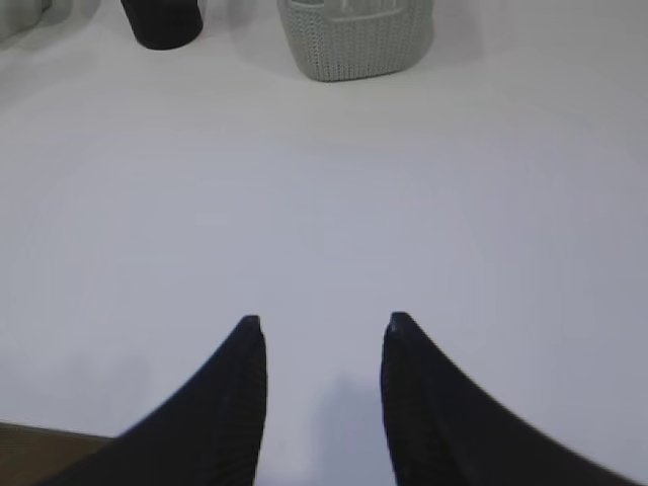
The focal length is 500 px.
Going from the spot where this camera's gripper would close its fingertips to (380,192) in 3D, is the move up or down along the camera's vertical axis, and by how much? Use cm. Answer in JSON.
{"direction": "up", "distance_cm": 5.2}

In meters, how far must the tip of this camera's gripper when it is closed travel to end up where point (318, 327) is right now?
0.240

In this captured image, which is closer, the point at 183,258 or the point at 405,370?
the point at 405,370

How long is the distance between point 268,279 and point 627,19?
1.564 ft

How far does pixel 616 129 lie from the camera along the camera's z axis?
0.448m

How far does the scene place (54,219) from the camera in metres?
0.427

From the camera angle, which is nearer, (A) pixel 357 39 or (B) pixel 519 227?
(B) pixel 519 227

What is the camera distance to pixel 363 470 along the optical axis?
30.1cm

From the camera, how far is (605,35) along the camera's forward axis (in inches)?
20.59

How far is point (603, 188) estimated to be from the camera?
41.1 cm

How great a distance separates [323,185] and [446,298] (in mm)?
143

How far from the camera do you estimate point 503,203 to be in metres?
0.409

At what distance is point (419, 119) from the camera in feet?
1.544

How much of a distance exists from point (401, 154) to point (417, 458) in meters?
0.378

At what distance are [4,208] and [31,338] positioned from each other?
0.139 meters

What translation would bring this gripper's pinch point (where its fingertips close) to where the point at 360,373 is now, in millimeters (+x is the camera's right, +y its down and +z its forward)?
(25, 75, 214)

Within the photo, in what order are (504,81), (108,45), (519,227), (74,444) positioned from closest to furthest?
(74,444), (519,227), (504,81), (108,45)

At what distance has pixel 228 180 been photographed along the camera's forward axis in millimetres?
441

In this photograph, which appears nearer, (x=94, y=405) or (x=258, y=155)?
(x=94, y=405)

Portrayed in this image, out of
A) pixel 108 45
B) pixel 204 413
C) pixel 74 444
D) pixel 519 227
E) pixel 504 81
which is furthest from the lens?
pixel 108 45

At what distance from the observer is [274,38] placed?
21.96 inches

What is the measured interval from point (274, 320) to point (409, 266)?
109 millimetres

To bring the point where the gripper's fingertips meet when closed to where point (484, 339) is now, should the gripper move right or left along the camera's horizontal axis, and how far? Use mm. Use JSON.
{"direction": "right", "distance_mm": 110}

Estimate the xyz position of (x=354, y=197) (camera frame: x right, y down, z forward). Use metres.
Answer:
(0.024, -0.022, 0.422)

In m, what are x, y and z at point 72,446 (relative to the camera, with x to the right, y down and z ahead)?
(-0.160, 0.140, 0.316)

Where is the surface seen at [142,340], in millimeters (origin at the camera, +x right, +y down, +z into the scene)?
(-132, 84, 358)
